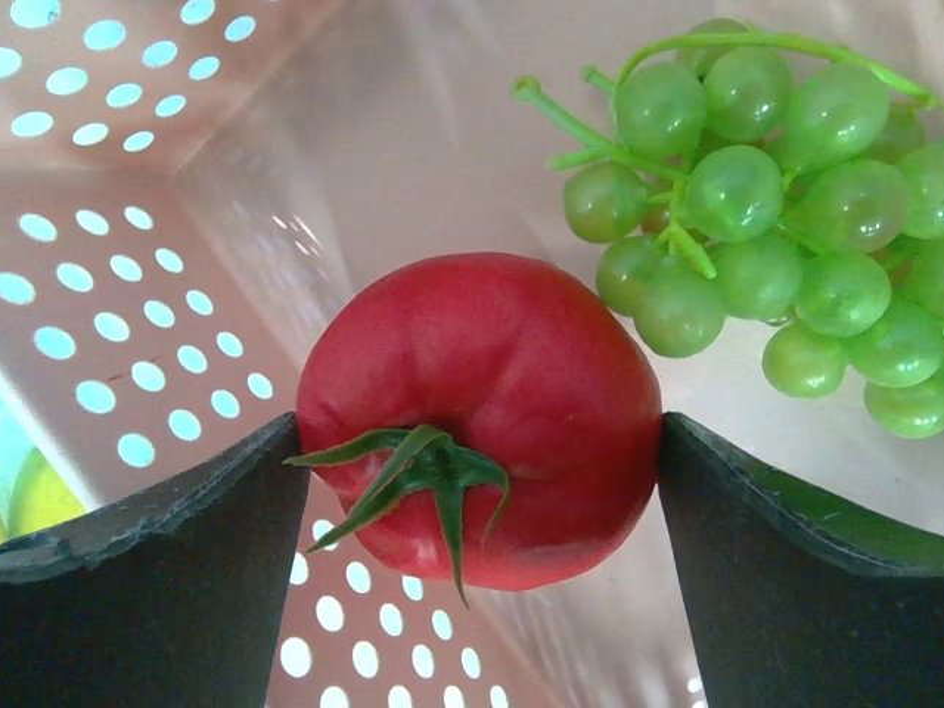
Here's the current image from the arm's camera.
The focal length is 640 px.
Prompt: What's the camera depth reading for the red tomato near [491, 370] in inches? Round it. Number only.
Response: 5

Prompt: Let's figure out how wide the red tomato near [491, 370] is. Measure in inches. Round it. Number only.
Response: 3

